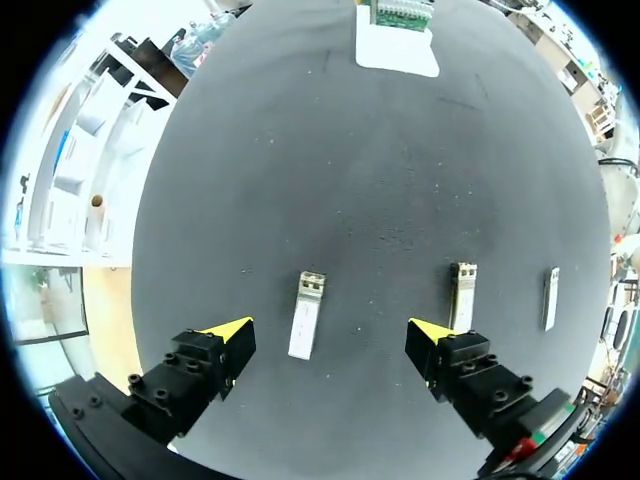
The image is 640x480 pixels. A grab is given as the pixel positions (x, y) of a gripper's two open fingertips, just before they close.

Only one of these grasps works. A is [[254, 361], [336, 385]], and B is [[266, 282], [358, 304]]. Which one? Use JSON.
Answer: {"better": "B", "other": "misses"}

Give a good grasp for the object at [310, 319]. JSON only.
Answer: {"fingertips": [[274, 287], [344, 317]]}

